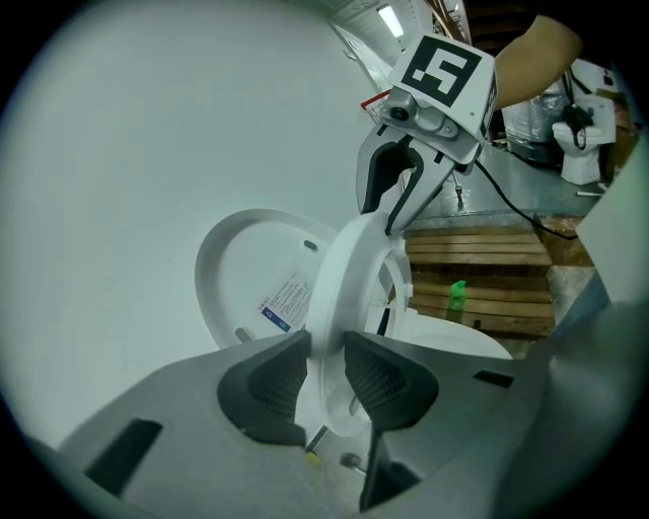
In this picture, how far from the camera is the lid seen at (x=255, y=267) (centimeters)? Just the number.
31.7
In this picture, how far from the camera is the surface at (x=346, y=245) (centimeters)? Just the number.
11.2
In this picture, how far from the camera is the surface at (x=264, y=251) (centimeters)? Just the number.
33.5
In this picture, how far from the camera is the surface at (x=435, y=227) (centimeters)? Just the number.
100.0
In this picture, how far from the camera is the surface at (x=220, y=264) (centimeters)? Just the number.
27.3
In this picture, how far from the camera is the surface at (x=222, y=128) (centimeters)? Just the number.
28.2
